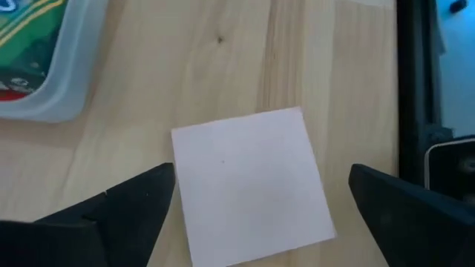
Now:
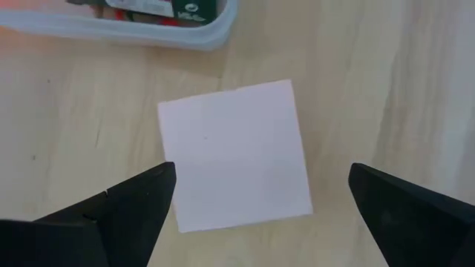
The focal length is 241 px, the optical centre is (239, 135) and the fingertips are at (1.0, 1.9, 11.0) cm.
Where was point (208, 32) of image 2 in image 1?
[34, 103]
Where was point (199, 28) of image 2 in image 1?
[23, 99]
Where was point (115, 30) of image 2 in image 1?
out of view
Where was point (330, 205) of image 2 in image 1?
out of view
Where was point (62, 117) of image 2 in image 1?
out of view
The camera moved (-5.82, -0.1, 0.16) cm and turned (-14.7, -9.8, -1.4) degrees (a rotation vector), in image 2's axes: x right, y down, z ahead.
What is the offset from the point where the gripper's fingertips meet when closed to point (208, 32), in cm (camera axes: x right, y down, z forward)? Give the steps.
Match in image 1: (34, 103)
Lens distortion: small
Without the rotation = (34, 103) rotated by (14.7, 9.8, 1.4) degrees = (87, 40)
Disparity in x = 87 - 208 = -121 px
Pixels from centre = 87 - 239 = -152 px
Depth = (focal length * move right - pixels from centre * move ahead) / disparity = (241 * (-5.82) - (-152) * 0.16) / (-121) = (-1402.62 - (-24.32)) / (-121) = -1378.3 / (-121) = 11.4 cm
Right of the camera = (x - centre x) * depth / focal length = (208 - 239) * 11.4 / 241 = -1.5 cm
Down from the camera = (y - centre y) * depth / focal length = (32 - 135) * 11.4 / 241 = -4.9 cm
From the fingertips = (right, down, depth) - fingertips = (-1.5, -4.9, 11.4) - (1.0, 1.9, 11.0) = (-2.5, -6.8, 0.4) cm
Is that point where the fingertips would close? no
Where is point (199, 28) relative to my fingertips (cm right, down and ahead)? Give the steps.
Match in image 1: (23, 99)
Lens distortion: small
Without the rotation = (23, 99) rotated by (14.7, 9.8, 1.4) degrees = (78, 36)
Disparity in x = 78 - 199 = -121 px
Pixels from centre = 78 - 239 = -161 px
Depth = (focal length * move right - pixels from centre * move ahead) / disparity = (241 * (-5.82) - (-161) * 0.16) / (-121) = (-1402.62 - (-25.76)) / (-121) = -1376.86 / (-121) = 11.4 cm
Right of the camera = (x - centre x) * depth / focal length = (199 - 239) * 11.4 / 241 = -1.9 cm
Down from the camera = (y - centre y) * depth / focal length = (28 - 135) * 11.4 / 241 = -5.1 cm
From the fingertips = (right, down, depth) - fingertips = (-1.9, -5.1, 11.4) - (1.0, 1.9, 11.0) = (-2.9, -7.0, 0.4) cm
Is that point where the fingertips would close? no
